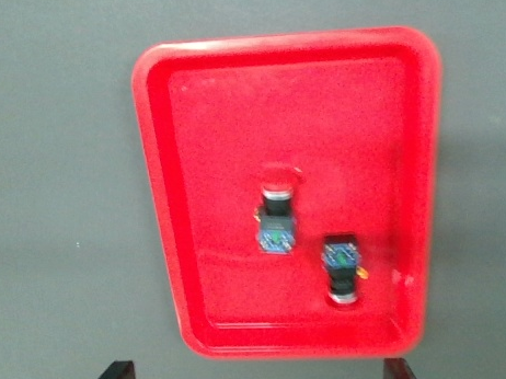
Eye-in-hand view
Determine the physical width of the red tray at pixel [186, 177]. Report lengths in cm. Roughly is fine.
Roughly 27 centimeters.
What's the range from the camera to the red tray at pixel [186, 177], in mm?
Its depth is about 433 millimeters.
